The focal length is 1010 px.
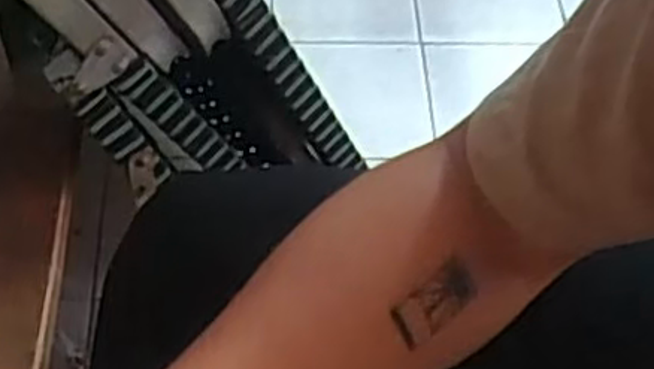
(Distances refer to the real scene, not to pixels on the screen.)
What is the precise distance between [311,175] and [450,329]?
0.143m

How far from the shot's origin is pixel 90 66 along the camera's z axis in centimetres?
60.0

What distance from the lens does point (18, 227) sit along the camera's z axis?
655 mm

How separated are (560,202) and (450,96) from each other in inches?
35.86

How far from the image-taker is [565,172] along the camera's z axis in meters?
0.381

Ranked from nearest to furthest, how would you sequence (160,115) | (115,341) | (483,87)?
(115,341) → (160,115) → (483,87)

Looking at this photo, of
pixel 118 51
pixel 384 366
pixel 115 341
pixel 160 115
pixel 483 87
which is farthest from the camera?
pixel 483 87

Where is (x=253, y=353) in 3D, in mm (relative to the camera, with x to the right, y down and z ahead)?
(-29, 66, 393)

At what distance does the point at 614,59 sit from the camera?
0.354 m

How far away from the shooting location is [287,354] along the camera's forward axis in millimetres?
398

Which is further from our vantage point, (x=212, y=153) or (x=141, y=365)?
(x=212, y=153)

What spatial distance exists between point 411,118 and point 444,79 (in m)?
0.071

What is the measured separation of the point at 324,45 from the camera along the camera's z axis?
1.311 metres

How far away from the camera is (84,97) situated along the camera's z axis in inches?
24.29

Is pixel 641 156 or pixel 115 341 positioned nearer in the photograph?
pixel 641 156

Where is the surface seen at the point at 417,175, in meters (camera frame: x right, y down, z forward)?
(0.038, -0.004, 0.439)

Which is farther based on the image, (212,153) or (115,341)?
(212,153)

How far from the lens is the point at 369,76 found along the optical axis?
128.8cm

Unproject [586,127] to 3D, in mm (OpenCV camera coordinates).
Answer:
(92, -20, 370)

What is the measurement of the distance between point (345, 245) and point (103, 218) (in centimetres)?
73.7

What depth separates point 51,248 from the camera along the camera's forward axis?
2.133ft

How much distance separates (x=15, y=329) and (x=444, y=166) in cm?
31.4

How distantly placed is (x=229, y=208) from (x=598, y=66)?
0.233 m
